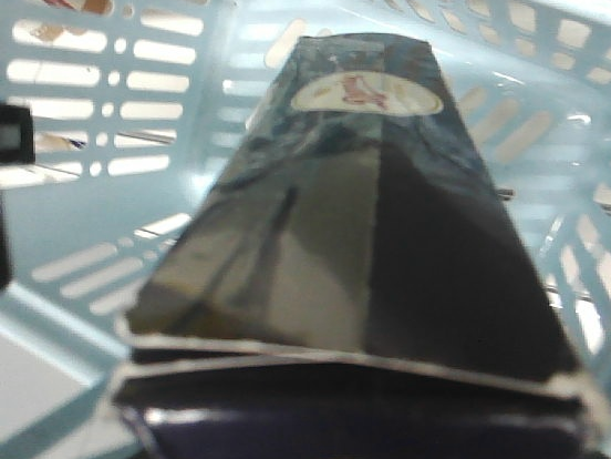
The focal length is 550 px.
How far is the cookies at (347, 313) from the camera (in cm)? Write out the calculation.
Actual span ~ 6.0 cm
Endpoints: (125, 424), (515, 230)
Apparent span = sqrt((515 - 125)**2 + (424 - 230)**2) = 436 px
Depth = focal length * actual span / apparent span = 550 * 6.0 / 436 = 7.6 cm
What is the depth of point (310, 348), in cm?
6.2
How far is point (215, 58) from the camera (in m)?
0.318
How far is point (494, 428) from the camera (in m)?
0.061
